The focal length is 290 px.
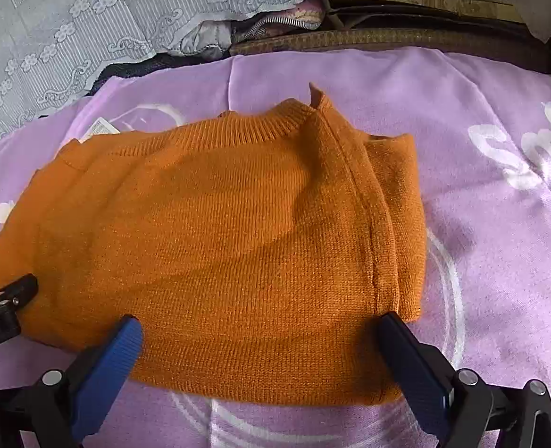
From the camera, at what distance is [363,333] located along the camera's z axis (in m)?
0.11

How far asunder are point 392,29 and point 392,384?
507mm

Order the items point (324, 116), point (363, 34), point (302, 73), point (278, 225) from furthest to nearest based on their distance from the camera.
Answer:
point (363, 34), point (302, 73), point (324, 116), point (278, 225)

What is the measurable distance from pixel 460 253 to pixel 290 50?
0.42 m

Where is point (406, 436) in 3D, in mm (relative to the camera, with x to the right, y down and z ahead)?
(53, 83, 83)

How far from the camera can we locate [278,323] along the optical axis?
0.376 ft

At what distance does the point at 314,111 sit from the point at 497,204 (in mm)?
136

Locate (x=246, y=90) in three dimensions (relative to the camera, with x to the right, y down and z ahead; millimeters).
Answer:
(-26, -130, 261)

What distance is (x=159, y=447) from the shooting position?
8.7 cm

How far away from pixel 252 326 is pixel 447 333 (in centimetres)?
8.9

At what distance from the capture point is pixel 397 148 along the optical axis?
0.16 meters

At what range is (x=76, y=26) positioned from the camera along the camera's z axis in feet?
1.20

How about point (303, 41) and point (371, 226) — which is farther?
point (303, 41)

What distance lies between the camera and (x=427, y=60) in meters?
0.24

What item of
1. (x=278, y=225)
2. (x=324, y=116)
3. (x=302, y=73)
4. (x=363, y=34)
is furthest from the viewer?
(x=363, y=34)

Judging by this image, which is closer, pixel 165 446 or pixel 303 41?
pixel 165 446

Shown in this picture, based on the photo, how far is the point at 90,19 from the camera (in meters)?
0.36

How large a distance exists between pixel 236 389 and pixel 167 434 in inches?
1.49

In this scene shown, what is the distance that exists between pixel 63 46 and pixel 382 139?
61.9 cm

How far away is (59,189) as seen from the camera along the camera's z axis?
196 millimetres

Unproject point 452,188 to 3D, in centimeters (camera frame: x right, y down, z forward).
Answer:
(11.4, -2.4, 16.1)

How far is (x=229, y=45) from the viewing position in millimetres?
439

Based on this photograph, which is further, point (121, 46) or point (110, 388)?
point (121, 46)
